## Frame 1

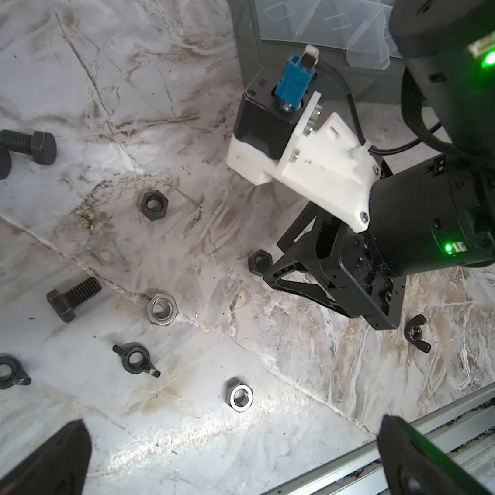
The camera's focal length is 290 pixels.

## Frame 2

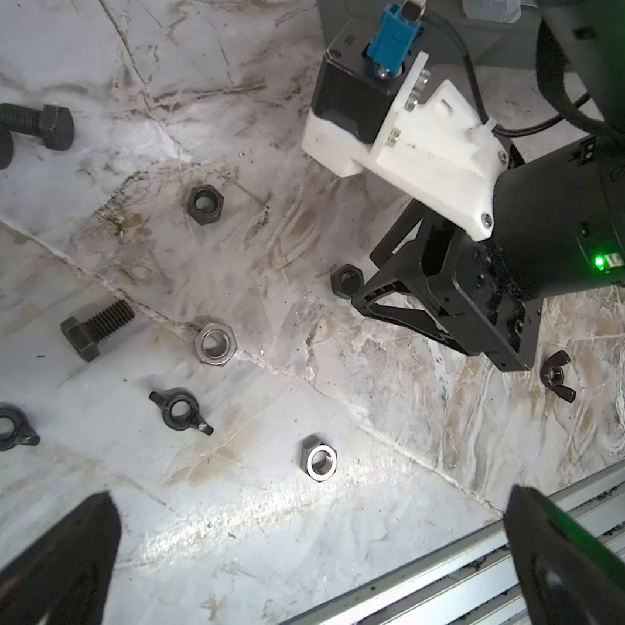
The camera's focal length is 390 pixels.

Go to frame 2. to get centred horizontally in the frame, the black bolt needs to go right.
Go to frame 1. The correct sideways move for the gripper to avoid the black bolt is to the right.
